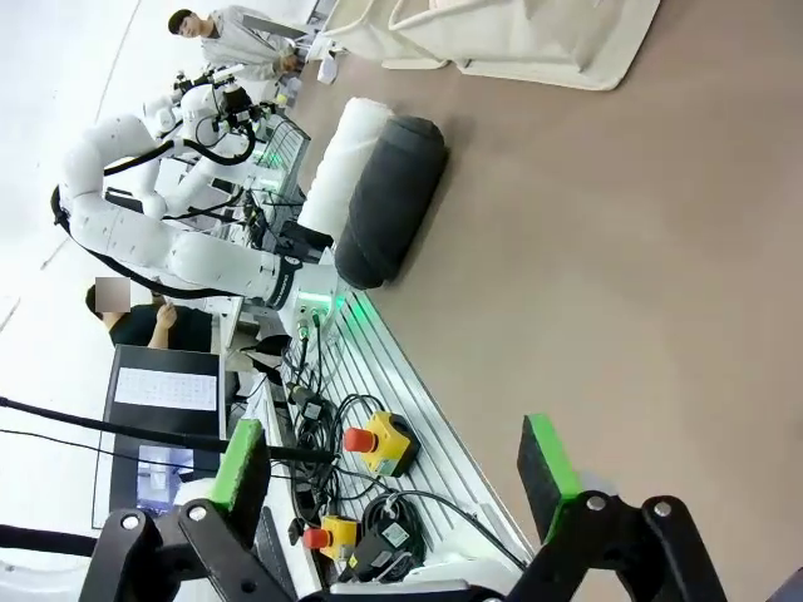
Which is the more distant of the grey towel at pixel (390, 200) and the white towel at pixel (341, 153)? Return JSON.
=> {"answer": "white towel"}
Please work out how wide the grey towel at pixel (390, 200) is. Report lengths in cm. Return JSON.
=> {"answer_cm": 9}
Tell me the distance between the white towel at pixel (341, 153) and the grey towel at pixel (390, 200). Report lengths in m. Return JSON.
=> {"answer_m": 0.19}
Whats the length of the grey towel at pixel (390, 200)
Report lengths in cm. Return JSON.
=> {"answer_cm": 21}
